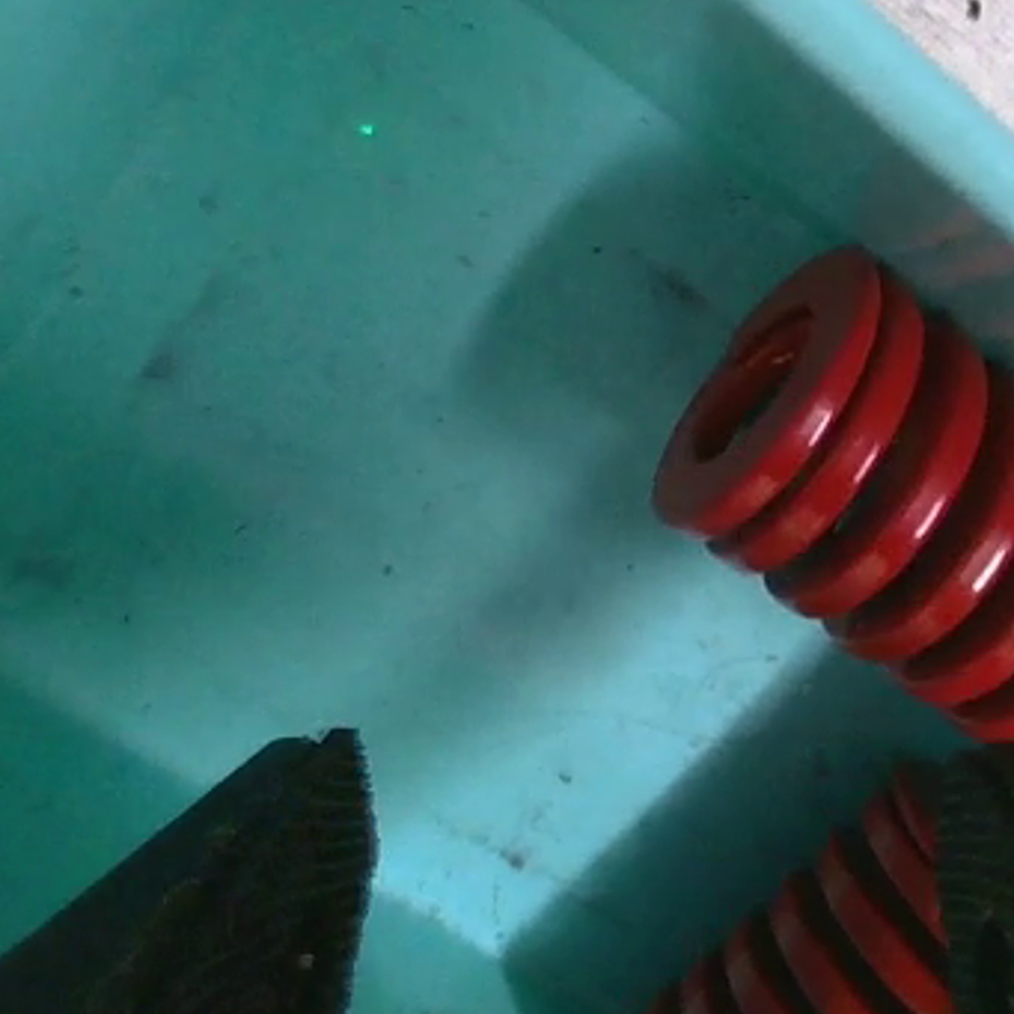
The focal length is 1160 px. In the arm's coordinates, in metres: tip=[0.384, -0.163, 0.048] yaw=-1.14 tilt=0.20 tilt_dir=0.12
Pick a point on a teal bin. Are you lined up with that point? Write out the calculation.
Teal bin: at (135, 266)
Going straight down, the gripper lands at: (651, 632)
Offset right in the image ≈ -0.049 m
Offset up in the image ≈ 0.041 m
Image right, in the arm's axes = (cos(yaw), sin(yaw)) = (cos(-1.14), sin(-1.14)) = (0.418, -0.909)
Image up, in the arm's axes = (-sin(yaw), cos(yaw)) = (0.909, 0.418)
Move = offset right · image right + offset up · image up = -0.049 · (0.418, -0.909) + 0.041 · (0.909, 0.418) = (0.017, 0.062) m
Target = tip + move = (0.384, -0.163) + (0.017, 0.062) = (0.401, -0.101) m
Distance to move = √(0.017² + 0.062²) = 0.064 m
Lined up (within 0.02 m)? 0.064 ≥ 0.02, so no
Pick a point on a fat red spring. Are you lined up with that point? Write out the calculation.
Fat red spring: at (964, 539)
Going straight down, the gripper lands at: (651, 632)
Offset right in the image ≈ 0.023 m
Offset up in the image ≈ 0.024 m
Image right, in the arm's axes = (cos(yaw), sin(yaw)) = (cos(-1.14), sin(-1.14)) = (0.418, -0.909)
Image up, in the arm's axes = (-sin(yaw), cos(yaw)) = (0.909, 0.418)
Move = offset right · image right + offset up · image up = 0.023 · (0.418, -0.909) + 0.024 · (0.909, 0.418) = (0.031, -0.011) m
Target = tip + move = (0.384, -0.163) + (0.031, -0.011) = (0.415, -0.174) m
Distance to move = √(0.031² + (-0.011)²) = 0.033 m
Lined up (within 0.02 m)? 0.033 ≥ 0.02, so no
